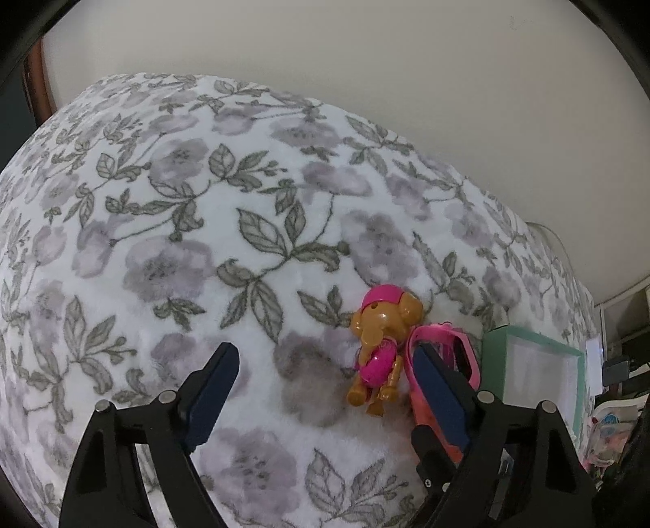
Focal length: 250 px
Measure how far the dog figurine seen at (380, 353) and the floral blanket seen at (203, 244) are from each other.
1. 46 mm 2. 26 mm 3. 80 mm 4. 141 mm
4. 141 mm
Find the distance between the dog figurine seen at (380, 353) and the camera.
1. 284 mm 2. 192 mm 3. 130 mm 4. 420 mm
3. 130 mm
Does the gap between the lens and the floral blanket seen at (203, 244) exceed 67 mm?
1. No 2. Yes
2. Yes
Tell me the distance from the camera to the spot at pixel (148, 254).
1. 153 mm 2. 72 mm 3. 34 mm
1. 153 mm
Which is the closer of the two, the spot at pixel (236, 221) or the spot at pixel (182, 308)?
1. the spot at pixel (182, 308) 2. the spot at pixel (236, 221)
1. the spot at pixel (182, 308)
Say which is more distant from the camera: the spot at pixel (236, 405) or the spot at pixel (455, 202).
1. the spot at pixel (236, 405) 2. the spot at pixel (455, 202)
2. the spot at pixel (455, 202)
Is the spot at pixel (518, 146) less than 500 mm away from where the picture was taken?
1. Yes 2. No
1. Yes
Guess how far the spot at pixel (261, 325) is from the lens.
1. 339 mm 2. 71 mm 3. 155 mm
3. 155 mm
